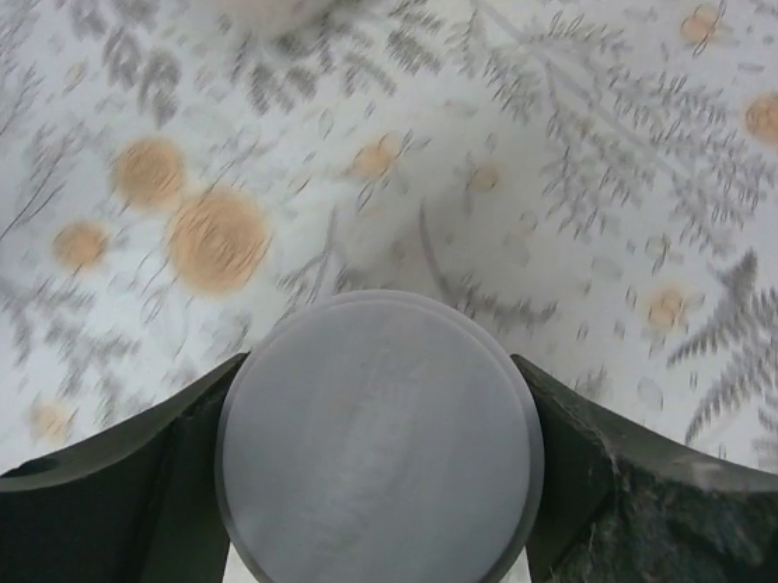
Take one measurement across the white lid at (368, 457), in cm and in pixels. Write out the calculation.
True span ≈ 6.2 cm
Opposite edges: (217, 457), (543, 457)
Span in pixels = 543 - 217 = 326 px
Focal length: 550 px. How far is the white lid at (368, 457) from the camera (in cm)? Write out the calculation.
Depth = focal length · true span / span in pixels = 550 · 6.2 / 326 = 10.5 cm
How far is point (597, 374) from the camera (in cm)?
18.8
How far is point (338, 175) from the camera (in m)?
0.206
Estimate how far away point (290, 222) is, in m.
0.205
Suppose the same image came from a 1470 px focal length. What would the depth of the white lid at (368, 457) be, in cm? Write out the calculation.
Depth = focal length · true span / span in pixels = 1470 · 6.2 / 326 = 28.0 cm
